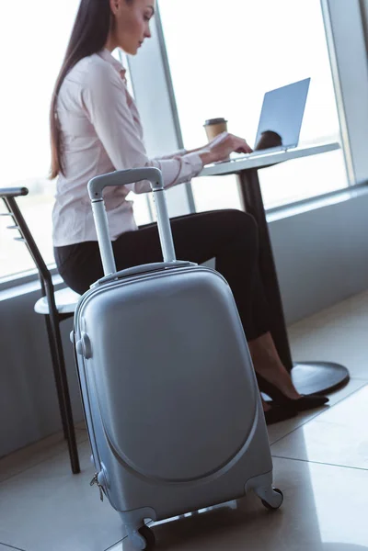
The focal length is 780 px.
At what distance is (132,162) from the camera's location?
196 centimetres

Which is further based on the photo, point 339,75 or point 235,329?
point 339,75

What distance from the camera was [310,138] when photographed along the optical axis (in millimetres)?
3736

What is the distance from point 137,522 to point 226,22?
241 centimetres

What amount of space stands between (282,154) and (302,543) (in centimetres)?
109

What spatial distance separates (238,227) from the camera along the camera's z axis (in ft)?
6.84

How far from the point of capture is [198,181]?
10.3ft

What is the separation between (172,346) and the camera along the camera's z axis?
1439mm

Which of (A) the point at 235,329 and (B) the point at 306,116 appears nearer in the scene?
(A) the point at 235,329

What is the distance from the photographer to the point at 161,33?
296 centimetres

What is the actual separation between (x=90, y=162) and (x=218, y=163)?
14.6 inches

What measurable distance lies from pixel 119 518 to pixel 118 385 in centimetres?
43

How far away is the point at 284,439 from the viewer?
1945mm

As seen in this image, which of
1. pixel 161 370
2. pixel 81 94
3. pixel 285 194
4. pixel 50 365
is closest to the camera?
pixel 161 370

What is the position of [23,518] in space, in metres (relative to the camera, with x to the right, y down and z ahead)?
(-0.38, 0.57, 1.82)

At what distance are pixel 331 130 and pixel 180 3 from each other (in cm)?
112

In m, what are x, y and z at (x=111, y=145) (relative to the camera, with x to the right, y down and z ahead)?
(-0.18, -0.33, 1.96)

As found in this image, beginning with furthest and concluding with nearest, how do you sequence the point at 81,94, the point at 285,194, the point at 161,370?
the point at 285,194 → the point at 81,94 → the point at 161,370

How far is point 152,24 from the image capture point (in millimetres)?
2934

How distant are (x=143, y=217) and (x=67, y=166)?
924 mm

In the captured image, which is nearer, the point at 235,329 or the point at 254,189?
the point at 235,329

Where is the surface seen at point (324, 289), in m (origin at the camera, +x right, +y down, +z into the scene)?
(0.61, 0.06, 3.40)

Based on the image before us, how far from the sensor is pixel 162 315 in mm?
1441
